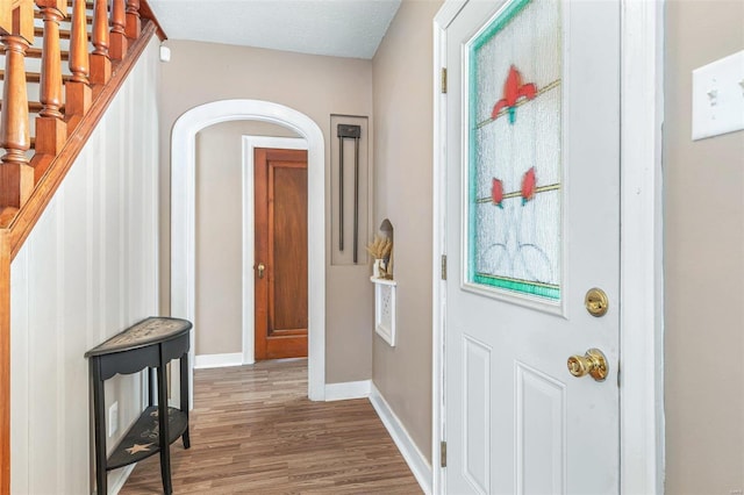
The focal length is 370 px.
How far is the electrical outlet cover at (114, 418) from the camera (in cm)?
182.8
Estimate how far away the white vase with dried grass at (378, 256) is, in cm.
262.7
